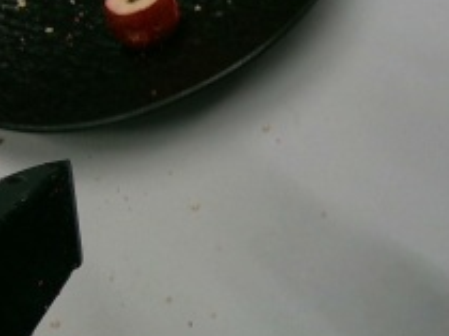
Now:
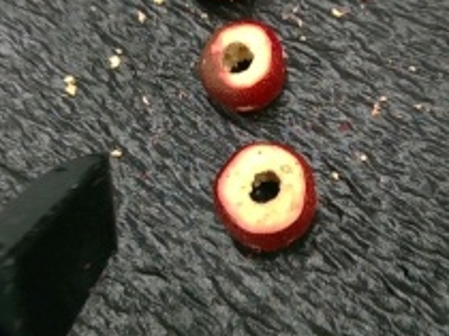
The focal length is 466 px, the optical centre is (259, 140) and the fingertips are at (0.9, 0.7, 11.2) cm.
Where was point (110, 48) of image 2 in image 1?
out of view
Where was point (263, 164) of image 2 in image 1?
out of view
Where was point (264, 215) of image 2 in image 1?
[133, 6]
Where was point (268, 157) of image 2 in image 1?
out of view
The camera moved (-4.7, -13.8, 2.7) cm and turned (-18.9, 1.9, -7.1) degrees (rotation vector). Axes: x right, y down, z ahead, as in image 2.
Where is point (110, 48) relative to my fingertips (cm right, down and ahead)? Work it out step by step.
Same point in image 1: out of view, so can't triangulate
Estimated depth ≈ 17.3 cm
Right of the camera = (x - centre x) * depth / focal length = (110 - 259) * 17.3 / 466 = -5.5 cm
Down from the camera = (y - centre y) * depth / focal length = (48 - 140) * 17.3 / 466 = -3.4 cm
Offset = (right, down, depth) - fingertips = (-5.5, -3.4, 17.3) - (0.9, 0.7, 11.2) = (-6.4, -4.1, 6.1) cm
Between the fingers? no
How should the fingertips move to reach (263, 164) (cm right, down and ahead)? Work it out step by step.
Same point in image 1: out of view, so can't triangulate
Estimated depth ≈ 13.5 cm
Right of the camera = (x - centre x) * depth / focal length = (263 - 259) * 13.5 / 466 = 0.1 cm
Down from the camera = (y - centre y) * depth / focal length = (164 - 140) * 13.5 / 466 = 0.7 cm
Offset = (right, down, depth) - fingertips = (0.1, 0.7, 13.5) - (0.9, 0.7, 11.2) = (-0.8, 0.0, 2.3) cm
Between the fingers? no
